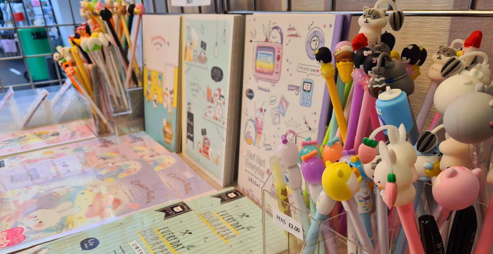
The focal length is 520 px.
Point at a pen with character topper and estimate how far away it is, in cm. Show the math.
Position in the image: (293, 178)
Opposite edges: (284, 135), (305, 234)
Size in pixels = √((305 − 284)² + (234 − 135)²) = 101 px
Real size ≈ 9.8 cm
Depth = focal length × real size / size in pixels = 520 × 9.8 / 101 = 50.5 cm
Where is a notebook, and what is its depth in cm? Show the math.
Position in the image: (280, 87)
Opposite edges: (248, 193), (302, 15)
Size in pixels = √((302 − 248)² + (193 − 15)²) = 186 px
Real size ≈ 24.1 cm
Depth = focal length × real size / size in pixels = 520 × 24.1 / 186 = 67.4 cm
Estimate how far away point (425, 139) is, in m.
0.398
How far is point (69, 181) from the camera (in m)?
0.845
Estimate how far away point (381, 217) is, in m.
0.469
